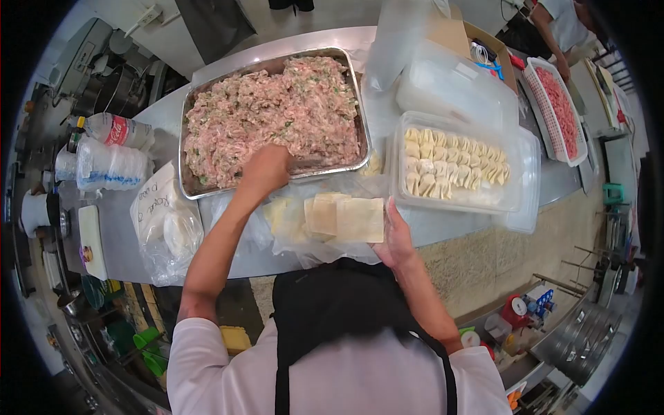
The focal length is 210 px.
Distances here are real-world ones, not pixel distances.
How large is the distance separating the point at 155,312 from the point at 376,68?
9.044ft

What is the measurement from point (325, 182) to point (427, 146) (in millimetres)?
242

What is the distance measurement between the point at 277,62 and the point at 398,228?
0.523 meters

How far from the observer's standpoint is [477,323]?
1.282 metres

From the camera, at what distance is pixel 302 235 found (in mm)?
509

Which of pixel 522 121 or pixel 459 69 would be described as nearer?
pixel 459 69

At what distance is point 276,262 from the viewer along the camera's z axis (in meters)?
0.520

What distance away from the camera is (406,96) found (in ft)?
1.424

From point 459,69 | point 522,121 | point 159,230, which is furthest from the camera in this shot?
point 522,121

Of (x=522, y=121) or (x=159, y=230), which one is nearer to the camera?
(x=159, y=230)

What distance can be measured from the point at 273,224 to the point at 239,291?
119.6 cm

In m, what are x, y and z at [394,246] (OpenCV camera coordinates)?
(0.105, 0.066, 0.341)

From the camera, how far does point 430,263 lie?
1427mm

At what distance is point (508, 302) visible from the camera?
3.826 ft

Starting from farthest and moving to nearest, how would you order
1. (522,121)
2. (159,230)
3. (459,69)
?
(522,121), (159,230), (459,69)

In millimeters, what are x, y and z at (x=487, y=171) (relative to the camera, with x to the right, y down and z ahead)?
(347, -78, 375)

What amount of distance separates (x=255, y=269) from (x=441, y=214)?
52.3cm

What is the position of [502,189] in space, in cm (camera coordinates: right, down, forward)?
(41.2, -4.3, 38.9)

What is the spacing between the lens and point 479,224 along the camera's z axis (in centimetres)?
51.8

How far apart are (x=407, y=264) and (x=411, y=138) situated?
0.767ft

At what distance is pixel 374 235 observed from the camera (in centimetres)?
38.5

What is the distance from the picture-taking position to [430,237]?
53.2 centimetres
